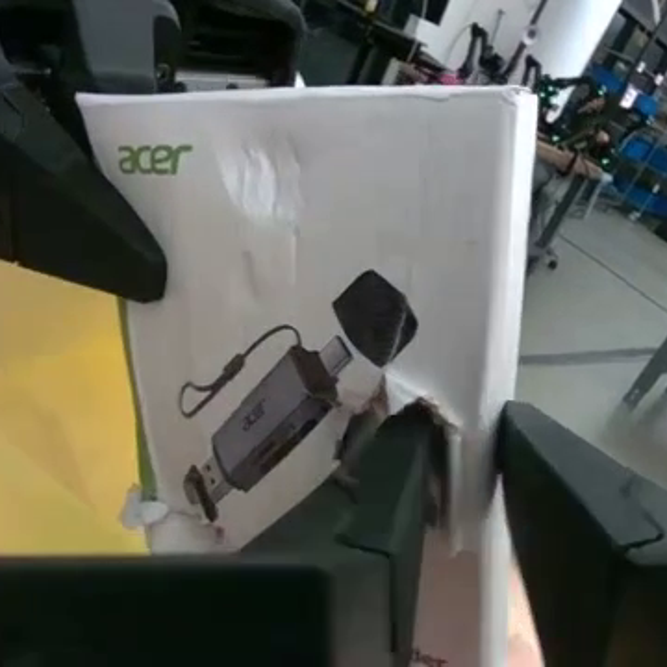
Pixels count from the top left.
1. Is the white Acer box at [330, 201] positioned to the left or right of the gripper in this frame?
left
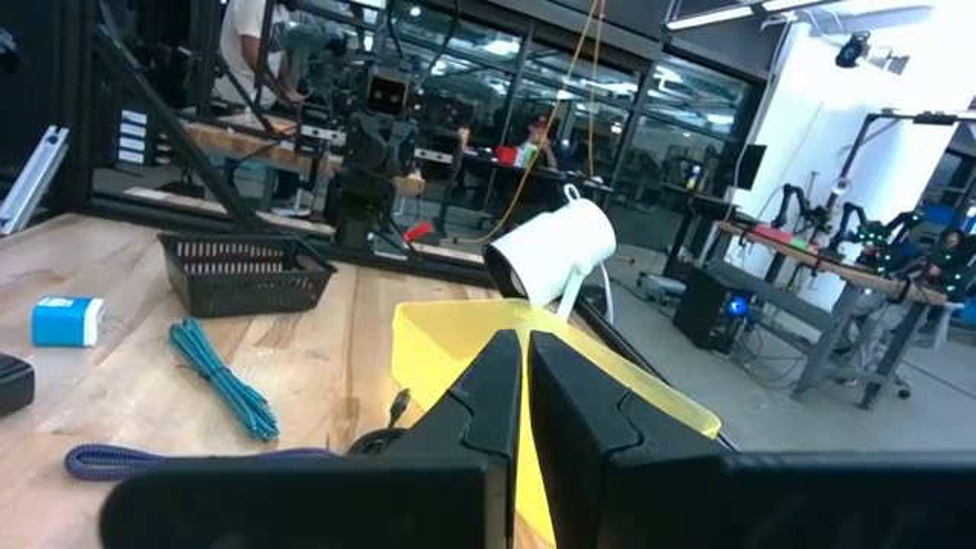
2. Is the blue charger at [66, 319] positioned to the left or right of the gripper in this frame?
left
